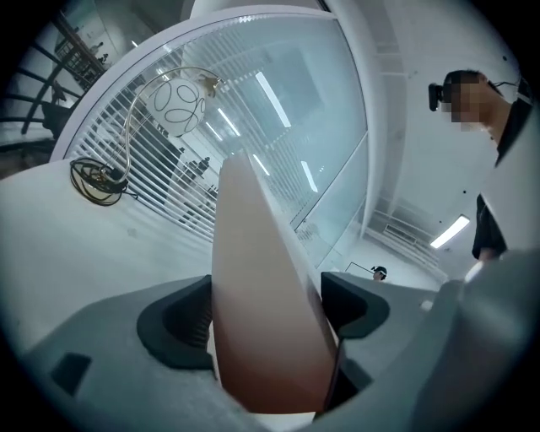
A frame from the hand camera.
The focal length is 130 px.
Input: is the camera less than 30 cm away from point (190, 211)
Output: nope
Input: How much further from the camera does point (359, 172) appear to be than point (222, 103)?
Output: 86.9 cm
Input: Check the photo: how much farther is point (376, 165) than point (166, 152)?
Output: 124.0 cm
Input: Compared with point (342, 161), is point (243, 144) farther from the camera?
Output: nope
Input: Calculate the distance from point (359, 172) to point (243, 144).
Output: 134.6 cm
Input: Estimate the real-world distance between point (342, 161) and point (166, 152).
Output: 111.6 cm
